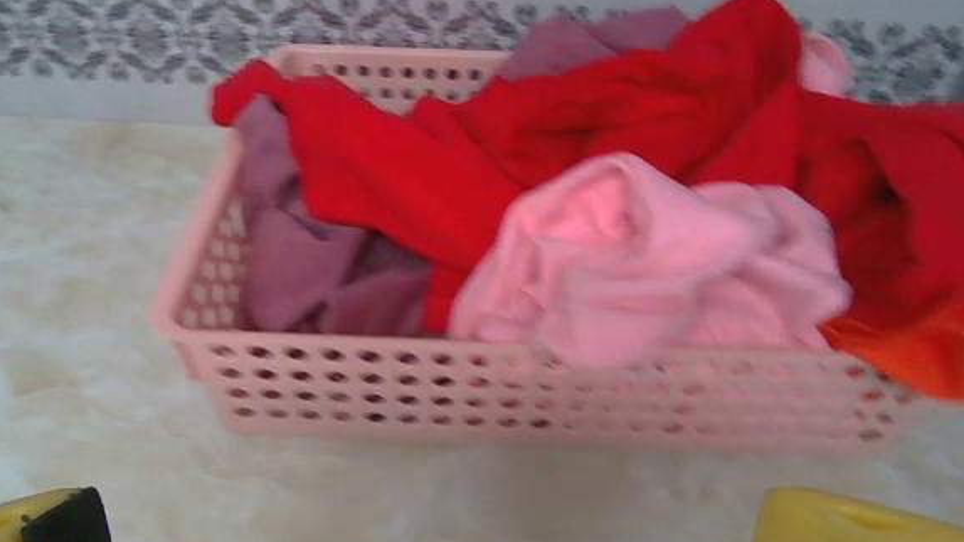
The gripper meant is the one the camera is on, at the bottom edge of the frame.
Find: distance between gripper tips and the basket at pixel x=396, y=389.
7.3in

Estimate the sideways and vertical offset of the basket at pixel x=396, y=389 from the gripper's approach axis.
left by 0.5in, down by 3.7in

